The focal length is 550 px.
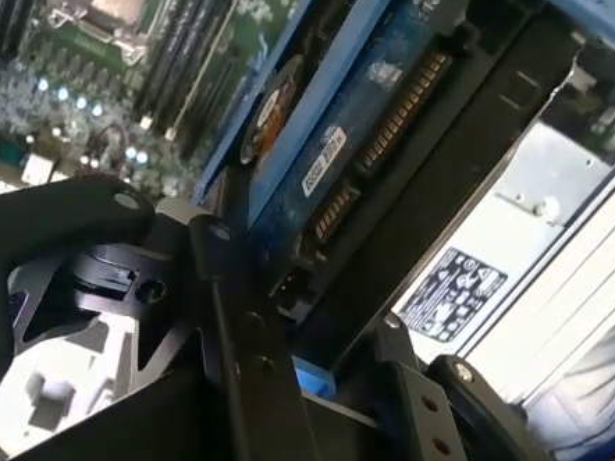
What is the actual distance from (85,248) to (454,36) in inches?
2.94

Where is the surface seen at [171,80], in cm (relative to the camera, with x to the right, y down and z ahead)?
(-10.3, -11.4, 41.3)

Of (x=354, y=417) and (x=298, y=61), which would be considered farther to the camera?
(x=298, y=61)

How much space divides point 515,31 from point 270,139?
0.259ft

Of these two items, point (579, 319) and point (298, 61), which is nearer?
point (298, 61)

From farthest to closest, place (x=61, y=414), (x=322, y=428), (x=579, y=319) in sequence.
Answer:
(x=61, y=414) → (x=579, y=319) → (x=322, y=428)

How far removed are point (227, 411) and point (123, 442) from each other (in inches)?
0.55

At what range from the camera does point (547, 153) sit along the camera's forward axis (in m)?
0.329

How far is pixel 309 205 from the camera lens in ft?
0.378

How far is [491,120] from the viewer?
3.91 inches

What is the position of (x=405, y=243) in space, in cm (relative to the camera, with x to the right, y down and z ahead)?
(1.9, 0.2, 10.8)

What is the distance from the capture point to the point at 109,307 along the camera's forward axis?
0.104 m

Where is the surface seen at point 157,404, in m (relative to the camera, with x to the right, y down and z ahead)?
(-0.021, 0.025, 0.077)

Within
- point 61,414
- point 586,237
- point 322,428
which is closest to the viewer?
point 322,428

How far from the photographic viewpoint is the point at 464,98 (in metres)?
0.099

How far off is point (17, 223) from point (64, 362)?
522mm

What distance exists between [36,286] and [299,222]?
52 mm

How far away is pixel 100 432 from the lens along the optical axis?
68mm

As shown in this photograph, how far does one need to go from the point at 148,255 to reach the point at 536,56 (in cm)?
7.7

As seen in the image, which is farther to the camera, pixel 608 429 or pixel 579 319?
pixel 608 429

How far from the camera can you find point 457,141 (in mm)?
101

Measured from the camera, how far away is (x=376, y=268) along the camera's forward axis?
0.110 meters

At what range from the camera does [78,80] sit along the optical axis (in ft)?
1.328
